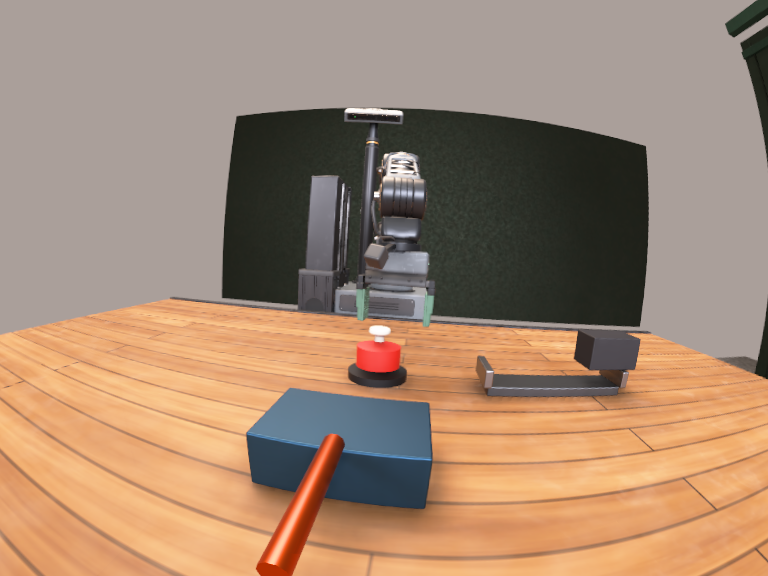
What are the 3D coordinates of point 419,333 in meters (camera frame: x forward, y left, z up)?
(0.831, -0.086, -0.111)

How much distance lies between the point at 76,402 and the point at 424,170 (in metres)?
6.12

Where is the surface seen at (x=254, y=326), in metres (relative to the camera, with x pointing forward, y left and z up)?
(0.780, 0.308, -0.092)

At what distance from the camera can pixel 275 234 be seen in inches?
245.93

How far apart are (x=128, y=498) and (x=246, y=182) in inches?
271.95

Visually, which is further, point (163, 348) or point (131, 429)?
point (163, 348)

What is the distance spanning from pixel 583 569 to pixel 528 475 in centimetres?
12.0

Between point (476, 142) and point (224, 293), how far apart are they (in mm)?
5665

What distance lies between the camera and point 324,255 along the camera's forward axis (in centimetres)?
104.3

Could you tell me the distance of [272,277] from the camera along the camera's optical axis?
6330mm

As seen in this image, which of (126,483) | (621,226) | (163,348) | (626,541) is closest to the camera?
(626,541)

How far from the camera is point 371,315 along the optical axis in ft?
3.46

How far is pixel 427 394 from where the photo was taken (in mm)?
457

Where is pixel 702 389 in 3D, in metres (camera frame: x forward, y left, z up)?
(0.412, -0.571, -0.182)

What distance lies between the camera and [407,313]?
1041 millimetres

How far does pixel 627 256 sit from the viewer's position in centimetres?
561.9

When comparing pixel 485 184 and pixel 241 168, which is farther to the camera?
pixel 241 168

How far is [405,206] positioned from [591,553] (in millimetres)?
482

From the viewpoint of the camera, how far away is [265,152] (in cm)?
611.8

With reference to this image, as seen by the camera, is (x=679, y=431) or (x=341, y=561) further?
(x=679, y=431)

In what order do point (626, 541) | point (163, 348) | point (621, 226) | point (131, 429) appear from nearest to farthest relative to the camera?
point (626, 541), point (131, 429), point (163, 348), point (621, 226)

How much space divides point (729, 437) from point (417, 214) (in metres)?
0.56

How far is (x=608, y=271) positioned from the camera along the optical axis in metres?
5.69
